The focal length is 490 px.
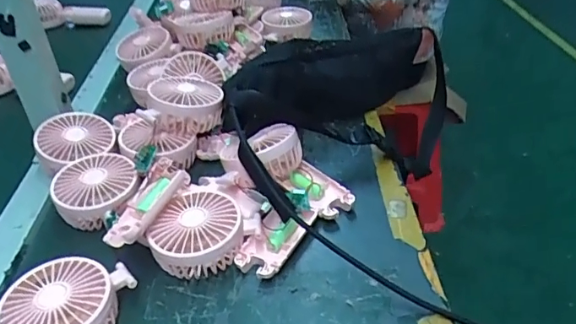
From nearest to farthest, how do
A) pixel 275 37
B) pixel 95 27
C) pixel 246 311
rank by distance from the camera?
pixel 246 311 < pixel 275 37 < pixel 95 27

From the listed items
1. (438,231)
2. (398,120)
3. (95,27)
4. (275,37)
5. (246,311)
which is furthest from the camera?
(438,231)

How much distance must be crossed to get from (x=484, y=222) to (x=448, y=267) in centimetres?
23.2

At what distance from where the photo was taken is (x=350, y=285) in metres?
0.430

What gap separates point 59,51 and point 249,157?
0.743 metres

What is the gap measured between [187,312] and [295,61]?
13.06 inches

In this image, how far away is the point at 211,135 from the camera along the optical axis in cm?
62.4

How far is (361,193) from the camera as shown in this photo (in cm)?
53.2

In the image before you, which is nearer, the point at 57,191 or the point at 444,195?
the point at 57,191

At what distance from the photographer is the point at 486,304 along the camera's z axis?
5.386ft

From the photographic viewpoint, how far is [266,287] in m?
0.438

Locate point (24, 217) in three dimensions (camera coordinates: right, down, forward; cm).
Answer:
(-28.4, 6.0, 52.5)

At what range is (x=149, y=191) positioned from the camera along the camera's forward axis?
483 millimetres

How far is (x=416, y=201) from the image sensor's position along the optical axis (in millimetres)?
1471

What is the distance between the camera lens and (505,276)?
5.550 feet

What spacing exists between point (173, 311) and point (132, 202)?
0.119m

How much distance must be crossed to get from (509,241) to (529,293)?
0.185m

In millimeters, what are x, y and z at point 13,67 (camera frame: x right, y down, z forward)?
(-317, -110, 564)

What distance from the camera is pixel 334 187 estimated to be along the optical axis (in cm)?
52.5

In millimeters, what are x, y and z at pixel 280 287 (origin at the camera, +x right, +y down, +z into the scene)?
(-6, 113, 438)

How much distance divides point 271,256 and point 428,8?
872mm

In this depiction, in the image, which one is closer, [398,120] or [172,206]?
[172,206]

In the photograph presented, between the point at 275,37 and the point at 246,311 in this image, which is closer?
the point at 246,311
